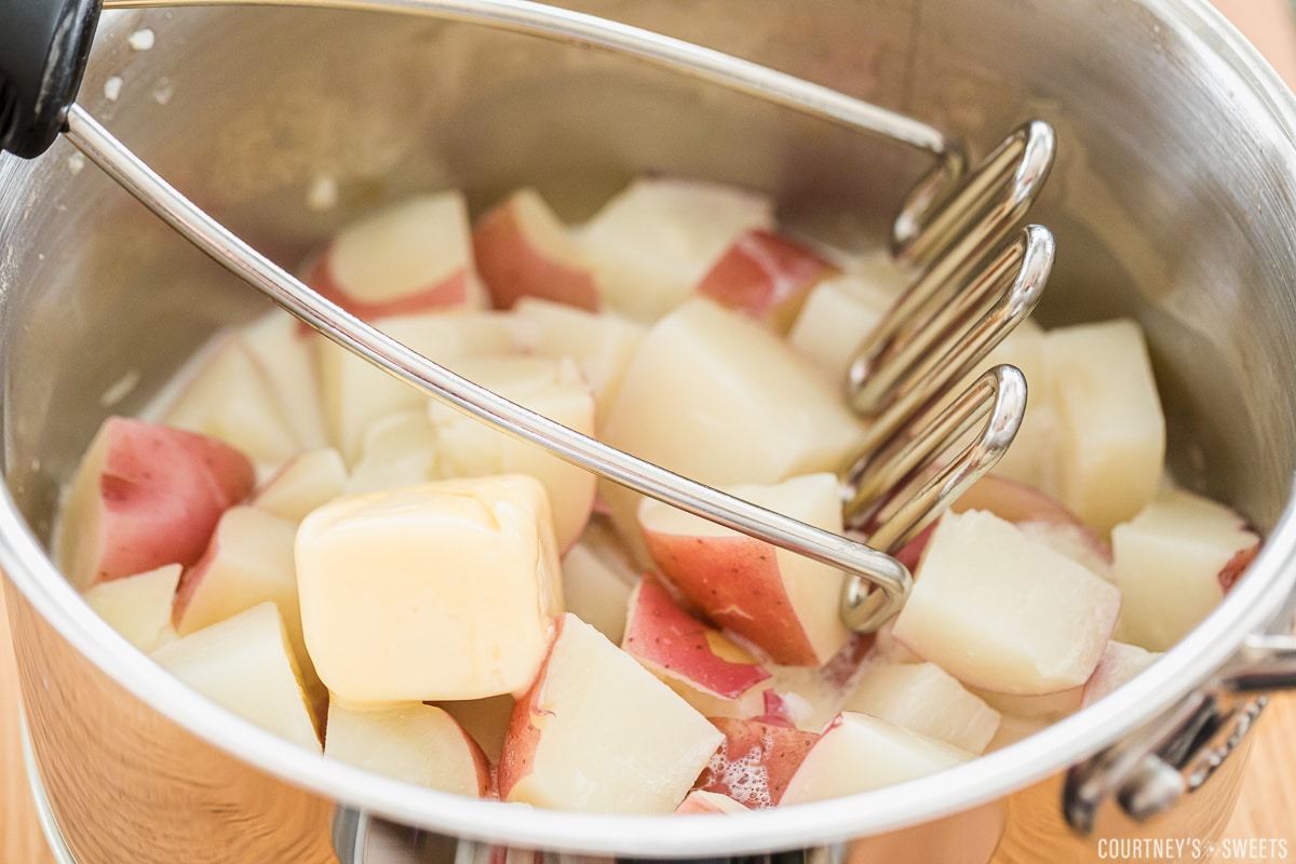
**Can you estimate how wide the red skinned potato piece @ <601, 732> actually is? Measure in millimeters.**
30 mm, roughly.

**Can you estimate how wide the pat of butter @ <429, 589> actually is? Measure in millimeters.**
38 mm, roughly.

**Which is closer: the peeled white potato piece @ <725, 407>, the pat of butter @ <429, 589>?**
Going with the pat of butter.

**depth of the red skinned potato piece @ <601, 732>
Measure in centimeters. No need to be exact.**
Around 26 cm.

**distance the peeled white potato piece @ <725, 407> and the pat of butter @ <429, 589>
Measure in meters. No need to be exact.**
They're about 0.07 m apart.

